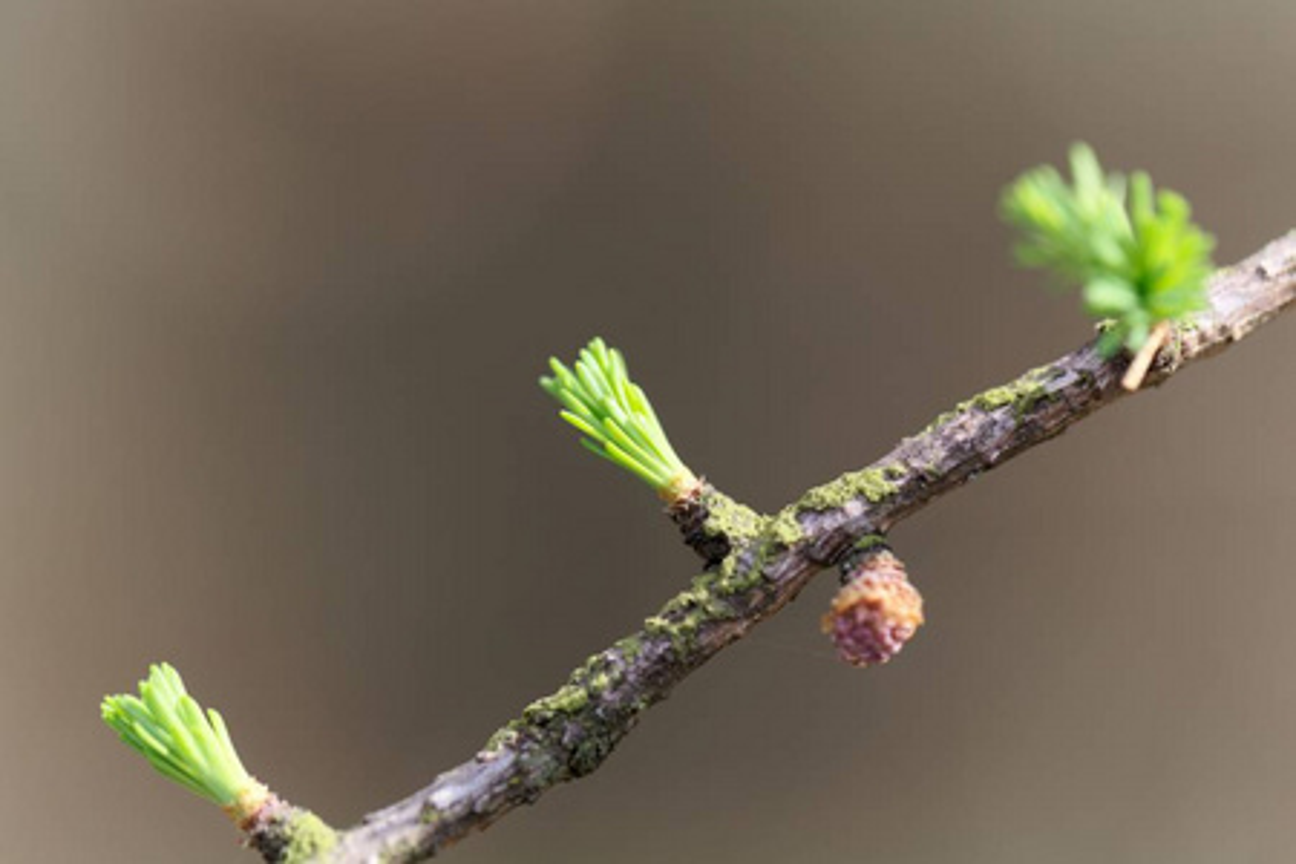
(1) What is the depth value of the small brown cone?
Solution: 0.145 meters
(2) What is the length of the green pine-like needle seen at <1113, 246> at its widest or tallest, whichever is longer?
Solution: 0.016 meters
